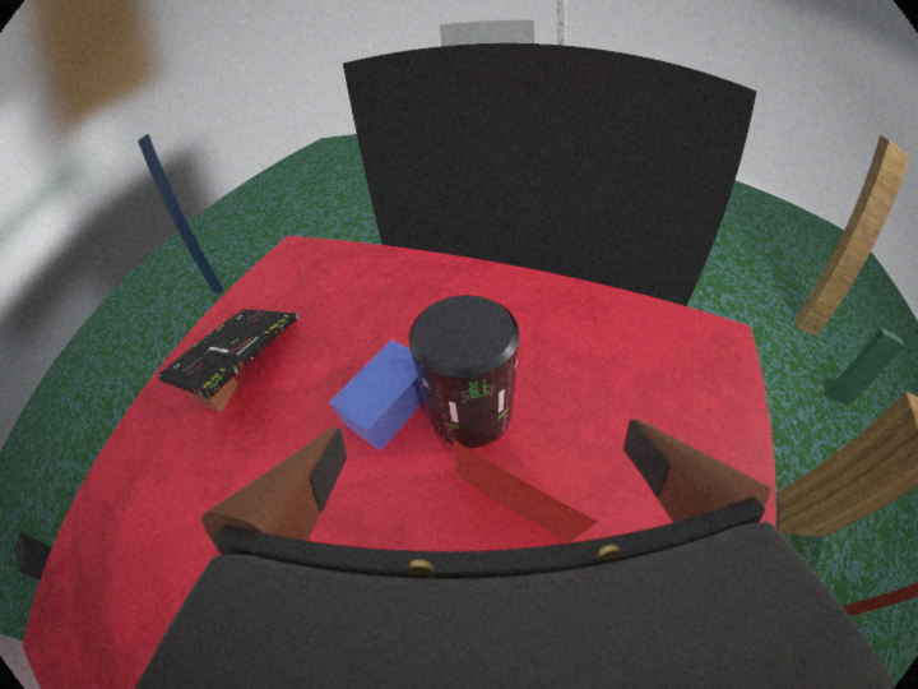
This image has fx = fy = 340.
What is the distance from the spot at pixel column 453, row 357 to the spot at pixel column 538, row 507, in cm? 11.2 centimetres
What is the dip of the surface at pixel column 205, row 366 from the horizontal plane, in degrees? 18°
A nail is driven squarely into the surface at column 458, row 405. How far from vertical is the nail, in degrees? 90°
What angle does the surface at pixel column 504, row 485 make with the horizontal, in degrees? 90°
